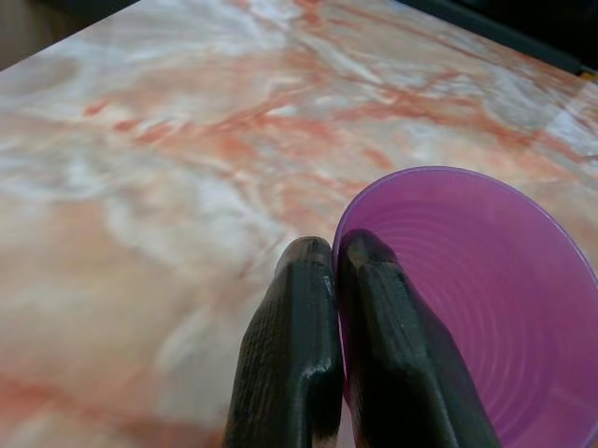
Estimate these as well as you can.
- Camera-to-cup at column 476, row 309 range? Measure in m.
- 0.131 m
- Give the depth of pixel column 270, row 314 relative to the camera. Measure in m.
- 0.067 m
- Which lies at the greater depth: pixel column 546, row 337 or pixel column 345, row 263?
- pixel column 546, row 337
